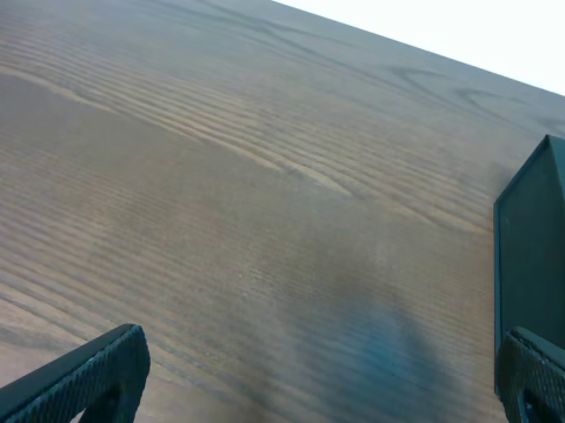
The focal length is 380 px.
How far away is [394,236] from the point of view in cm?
29.3

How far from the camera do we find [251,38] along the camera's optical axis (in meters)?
0.483

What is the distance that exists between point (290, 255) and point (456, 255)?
0.132 meters

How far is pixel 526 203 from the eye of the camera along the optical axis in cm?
26.6

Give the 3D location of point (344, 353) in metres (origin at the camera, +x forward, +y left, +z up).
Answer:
(0.227, -0.037, -0.085)

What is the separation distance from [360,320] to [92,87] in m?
0.318

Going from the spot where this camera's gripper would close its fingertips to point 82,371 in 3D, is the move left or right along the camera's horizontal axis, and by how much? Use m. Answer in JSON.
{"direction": "left", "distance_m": 0.046}

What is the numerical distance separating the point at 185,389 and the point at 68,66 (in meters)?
0.334

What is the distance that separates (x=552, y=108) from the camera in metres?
0.478

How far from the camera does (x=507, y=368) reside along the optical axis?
0.086m

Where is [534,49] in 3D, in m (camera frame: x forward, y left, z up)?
(0.499, -0.353, 0.227)

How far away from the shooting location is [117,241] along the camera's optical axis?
261mm

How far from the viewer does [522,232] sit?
25.9 centimetres

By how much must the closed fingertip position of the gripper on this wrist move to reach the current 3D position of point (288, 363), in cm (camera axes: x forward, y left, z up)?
(12.5, 0.4, -5.4)

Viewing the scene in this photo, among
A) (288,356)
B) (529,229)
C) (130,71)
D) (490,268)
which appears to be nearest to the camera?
(288,356)

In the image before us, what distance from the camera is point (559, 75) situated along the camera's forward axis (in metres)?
0.506

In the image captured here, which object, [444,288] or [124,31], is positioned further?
[124,31]

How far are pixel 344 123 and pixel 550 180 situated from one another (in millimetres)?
197

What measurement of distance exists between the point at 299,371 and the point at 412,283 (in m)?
0.104

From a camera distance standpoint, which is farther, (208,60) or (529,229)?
(208,60)

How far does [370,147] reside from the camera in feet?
1.199

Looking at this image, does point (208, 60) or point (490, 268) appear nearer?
point (490, 268)

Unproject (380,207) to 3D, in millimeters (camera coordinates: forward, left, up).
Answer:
(313, -82, 3)

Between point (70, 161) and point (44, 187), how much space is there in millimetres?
30

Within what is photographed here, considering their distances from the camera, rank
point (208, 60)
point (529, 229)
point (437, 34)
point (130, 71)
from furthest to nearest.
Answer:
point (437, 34) → point (208, 60) → point (130, 71) → point (529, 229)

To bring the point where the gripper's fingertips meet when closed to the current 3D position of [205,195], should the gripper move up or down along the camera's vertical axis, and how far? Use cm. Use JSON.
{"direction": "up", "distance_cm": 4.6}

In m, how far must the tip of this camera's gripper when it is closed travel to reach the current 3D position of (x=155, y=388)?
0.144
